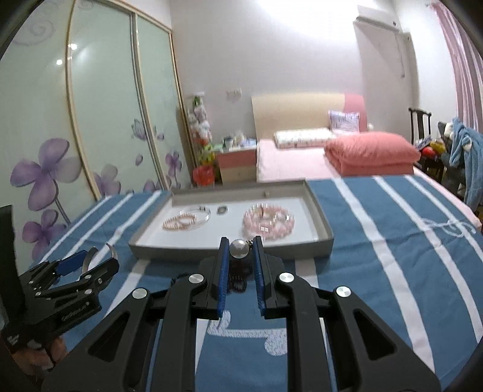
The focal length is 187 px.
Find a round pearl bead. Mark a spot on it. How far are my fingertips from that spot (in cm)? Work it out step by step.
Where the fingertips would meet: pixel (243, 246), depth ≈ 12.9 cm
Round pearl bead: pixel (237, 248), depth ≈ 12.0 cm
Ahead = object depth − fingertip depth = 12.0 − 12.9 = -0.9 cm
Right of the fingertips ≈ -0.4 cm
Down from the fingertips ≈ -0.2 cm
Distance = √(ahead² + right² + down²) = √((-0.9)² + (-0.4)² + (-0.2)²) = 1.0 cm
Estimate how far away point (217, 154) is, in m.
2.099
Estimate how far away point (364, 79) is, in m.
1.711
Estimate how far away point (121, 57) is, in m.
0.973
